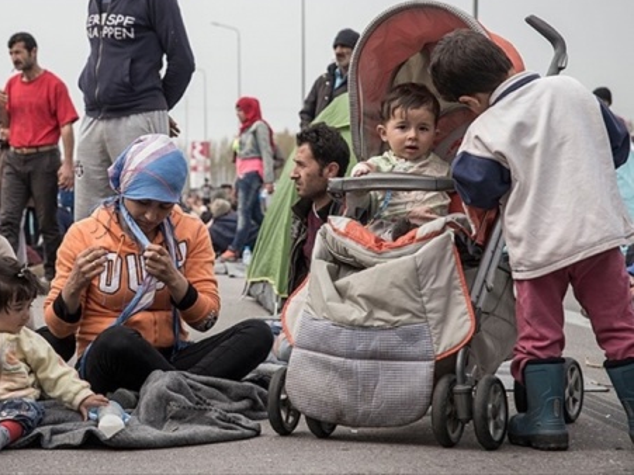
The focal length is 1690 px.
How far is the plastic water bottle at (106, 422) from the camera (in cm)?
576.2
